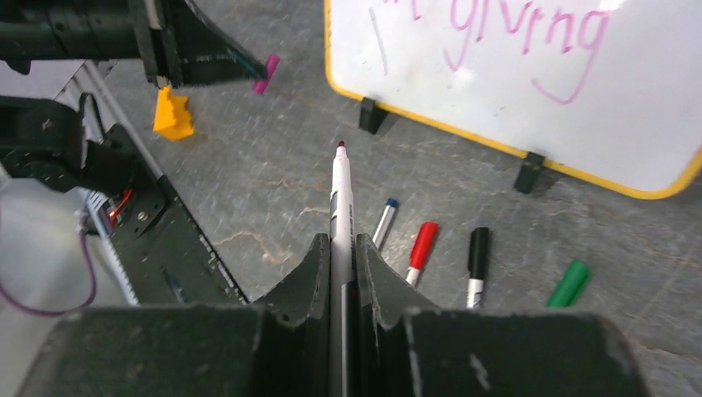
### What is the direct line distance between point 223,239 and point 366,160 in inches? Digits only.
7.3

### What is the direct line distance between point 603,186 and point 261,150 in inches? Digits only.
13.0

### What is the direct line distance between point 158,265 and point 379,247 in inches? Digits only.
11.1

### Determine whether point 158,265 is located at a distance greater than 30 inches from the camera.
no

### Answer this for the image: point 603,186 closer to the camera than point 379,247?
yes

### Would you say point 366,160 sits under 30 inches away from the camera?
yes

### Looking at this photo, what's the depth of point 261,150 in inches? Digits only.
16.4

